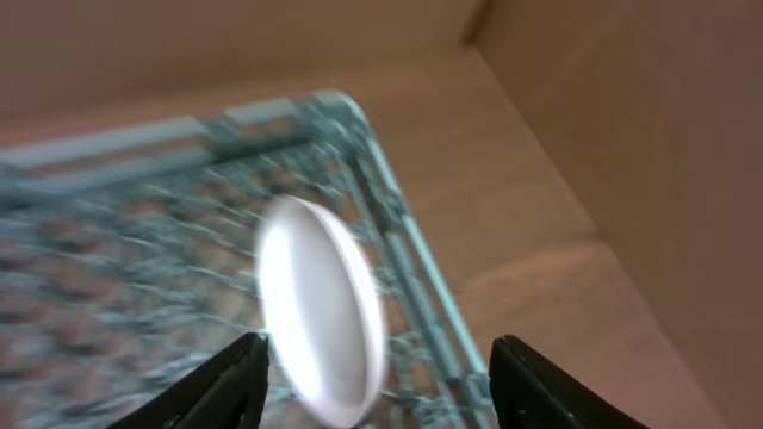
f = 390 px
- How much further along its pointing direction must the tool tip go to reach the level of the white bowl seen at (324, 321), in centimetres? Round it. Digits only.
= 19
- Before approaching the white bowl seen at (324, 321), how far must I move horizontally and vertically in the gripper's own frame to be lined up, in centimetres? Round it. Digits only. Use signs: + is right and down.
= (-5, 15)
